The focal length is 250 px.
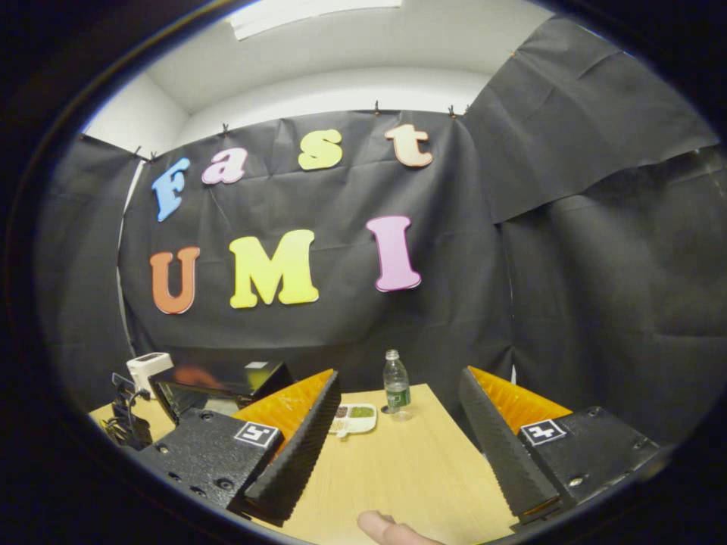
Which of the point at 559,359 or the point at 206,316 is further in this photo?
the point at 206,316

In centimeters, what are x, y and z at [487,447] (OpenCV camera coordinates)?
(5.3, 9.2, 7.2)

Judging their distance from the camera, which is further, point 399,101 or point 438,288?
point 399,101

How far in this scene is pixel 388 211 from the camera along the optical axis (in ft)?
3.037

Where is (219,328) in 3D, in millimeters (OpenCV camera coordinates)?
(-576, 242, 814)

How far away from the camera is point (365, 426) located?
0.483 meters

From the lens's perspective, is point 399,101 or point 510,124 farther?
point 399,101

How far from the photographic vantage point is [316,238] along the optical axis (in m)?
0.911

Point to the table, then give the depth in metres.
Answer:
[401, 462], 0.336 metres

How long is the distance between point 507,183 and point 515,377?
36.70 inches

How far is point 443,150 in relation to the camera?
95.6 centimetres

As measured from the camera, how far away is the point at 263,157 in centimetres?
96.0

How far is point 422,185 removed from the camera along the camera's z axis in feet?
3.044

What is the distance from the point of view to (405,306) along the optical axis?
0.869m

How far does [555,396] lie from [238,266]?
1.292 m

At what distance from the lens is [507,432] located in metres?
0.061

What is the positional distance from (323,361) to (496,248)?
851mm

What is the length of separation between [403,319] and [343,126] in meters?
1.053
